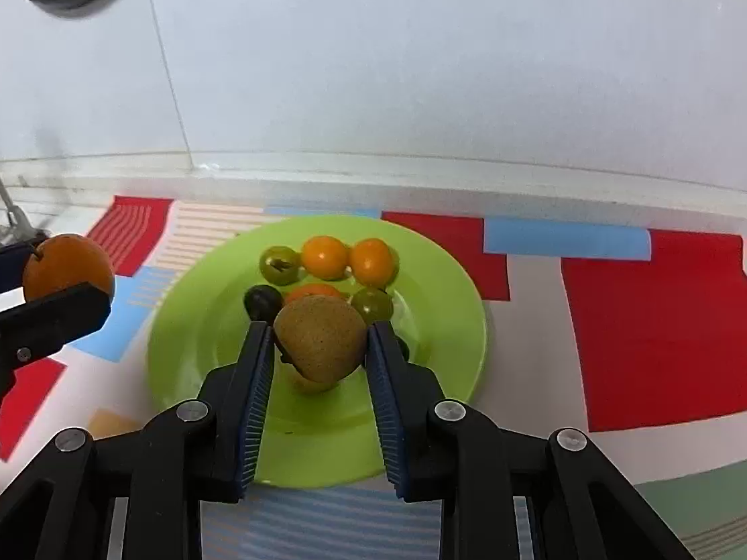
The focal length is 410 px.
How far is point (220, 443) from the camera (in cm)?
7.0
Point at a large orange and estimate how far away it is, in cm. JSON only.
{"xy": [65, 261], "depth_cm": 13.2}
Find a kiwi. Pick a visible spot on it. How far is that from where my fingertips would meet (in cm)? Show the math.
Where the fingertips would meet: pixel (322, 335), depth ≈ 12.9 cm
Kiwi: pixel (318, 330), depth ≈ 10.8 cm
Ahead = object depth − fingertip depth = 10.8 − 12.9 = -2.1 cm
Right of the fingertips ≈ -0.1 cm
Down from the fingertips ≈ -0.7 cm
Total distance = √(ahead² + right² + down²) = √((-2.1)² + (-0.1)² + (-0.7)²) = 2.2 cm
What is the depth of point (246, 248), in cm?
32.4
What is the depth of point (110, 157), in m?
0.421
